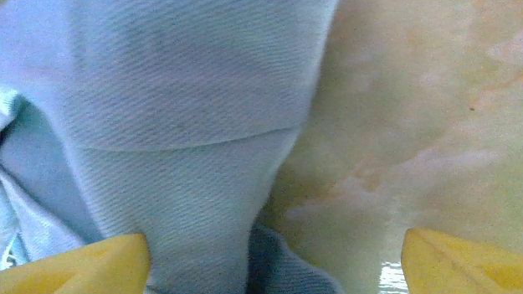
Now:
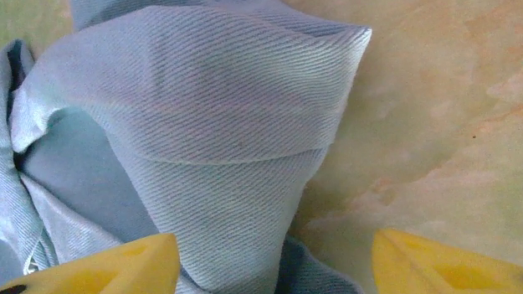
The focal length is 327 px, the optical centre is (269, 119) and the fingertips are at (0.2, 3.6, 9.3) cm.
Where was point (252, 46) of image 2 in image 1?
[187, 3]
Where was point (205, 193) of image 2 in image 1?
[145, 183]
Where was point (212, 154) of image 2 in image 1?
[147, 138]
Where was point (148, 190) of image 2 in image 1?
[83, 182]
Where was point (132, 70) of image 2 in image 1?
[49, 39]
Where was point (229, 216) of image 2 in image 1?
[177, 208]
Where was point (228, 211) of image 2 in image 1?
[175, 202]
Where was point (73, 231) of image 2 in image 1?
[36, 225]
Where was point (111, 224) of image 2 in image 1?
[74, 218]
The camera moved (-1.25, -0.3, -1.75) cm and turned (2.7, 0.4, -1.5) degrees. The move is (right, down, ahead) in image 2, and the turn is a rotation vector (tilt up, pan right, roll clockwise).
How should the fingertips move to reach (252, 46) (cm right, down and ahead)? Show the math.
Same point in image 1: (187, 3)
Lens distortion: small
Without the rotation = (187, 3) rotated by (-2.7, -0.4, 1.5) degrees = (189, 18)
Shift in x = 189 - 252 = -63 px
Pixels from centre = 189 - 269 = -80 px
Depth = (focal length * move right - pixels from centre * move ahead) / shift = (327 * (-1.25) - (-80) * (-1.75)) / (-63) = (-408.75 - 140) / (-63) = -548.75 / (-63) = 8.7 cm
Right of the camera = (x - centre x) * depth / focal length = (252 - 269) * 8.7 / 327 = -0.5 cm
Down from the camera = (y - centre y) * depth / focal length = (46 - 119) * 8.7 / 327 = -1.9 cm
Offset = (right, down, depth) - fingertips = (-0.5, -1.9, 8.7) - (0.2, 3.6, 9.3) = (-0.7, -5.5, -0.6) cm
Between the fingers? no
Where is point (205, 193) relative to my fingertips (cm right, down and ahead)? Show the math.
Same point in image 1: (145, 183)
Lens distortion: small
Without the rotation = (145, 183) rotated by (-2.7, -0.4, 1.5) degrees = (139, 196)
Shift in x = 139 - 205 = -66 px
Pixels from centre = 139 - 269 = -130 px
Depth = (focal length * move right - pixels from centre * move ahead) / shift = (327 * (-1.25) - (-130) * (-1.75)) / (-66) = (-408.75 - 227.5) / (-66) = -636.25 / (-66) = 9.6 cm
Right of the camera = (x - centre x) * depth / focal length = (205 - 269) * 9.6 / 327 = -1.9 cm
Down from the camera = (y - centre y) * depth / focal length = (193 - 119) * 9.6 / 327 = 2.2 cm
Offset = (right, down, depth) - fingertips = (-1.9, 2.2, 9.6) - (0.2, 3.6, 9.3) = (-2.1, -1.4, 0.3) cm
Between the fingers? maybe
